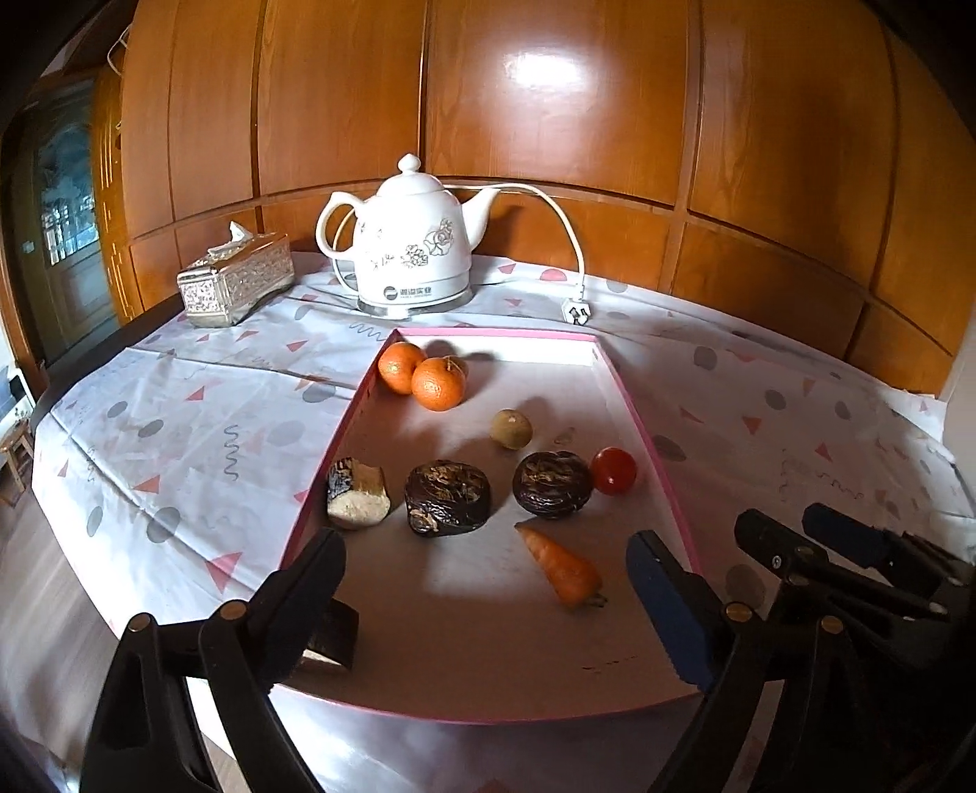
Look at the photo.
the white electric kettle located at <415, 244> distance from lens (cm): 37
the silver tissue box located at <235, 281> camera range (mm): 407
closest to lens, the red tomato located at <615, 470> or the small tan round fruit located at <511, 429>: red tomato
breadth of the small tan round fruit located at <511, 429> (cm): 3
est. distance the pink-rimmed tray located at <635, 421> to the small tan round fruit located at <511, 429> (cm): 8
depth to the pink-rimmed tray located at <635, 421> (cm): 23
